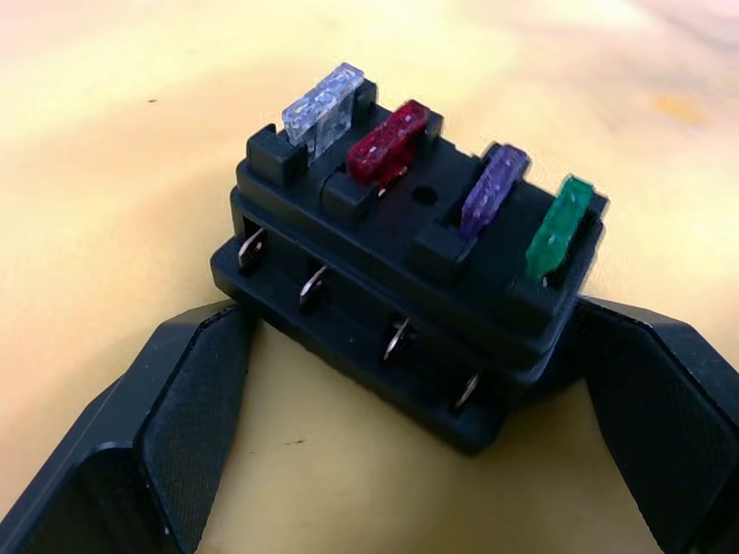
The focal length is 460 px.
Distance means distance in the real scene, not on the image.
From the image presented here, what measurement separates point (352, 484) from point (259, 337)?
0.034 meters

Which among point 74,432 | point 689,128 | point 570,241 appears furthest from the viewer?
point 689,128

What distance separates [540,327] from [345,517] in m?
0.048

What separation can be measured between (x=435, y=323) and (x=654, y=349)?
34 mm

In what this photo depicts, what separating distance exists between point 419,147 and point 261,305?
43 millimetres

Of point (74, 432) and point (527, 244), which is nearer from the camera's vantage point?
point (74, 432)

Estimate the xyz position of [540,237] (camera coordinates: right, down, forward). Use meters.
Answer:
(0.026, -0.006, 0.069)

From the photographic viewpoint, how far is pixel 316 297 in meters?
0.086

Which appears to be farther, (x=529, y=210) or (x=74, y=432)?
(x=529, y=210)

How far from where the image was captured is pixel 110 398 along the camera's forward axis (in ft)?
0.195

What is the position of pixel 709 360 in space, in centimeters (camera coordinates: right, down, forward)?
(4.9, 1.2, 6.5)

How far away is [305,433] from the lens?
8.9 centimetres

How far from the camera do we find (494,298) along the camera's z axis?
7.0cm

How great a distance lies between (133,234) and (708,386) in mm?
115

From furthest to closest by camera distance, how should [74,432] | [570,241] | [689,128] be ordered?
[689,128] > [570,241] > [74,432]

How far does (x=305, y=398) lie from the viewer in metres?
0.093

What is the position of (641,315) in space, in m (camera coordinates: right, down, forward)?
(0.047, 0.007, 0.078)

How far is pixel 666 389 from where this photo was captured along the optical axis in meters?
0.068

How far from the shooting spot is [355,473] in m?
0.085

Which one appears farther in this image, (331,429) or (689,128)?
(689,128)

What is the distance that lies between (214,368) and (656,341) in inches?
2.82

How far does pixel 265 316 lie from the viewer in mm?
89

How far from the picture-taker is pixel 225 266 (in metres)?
0.089
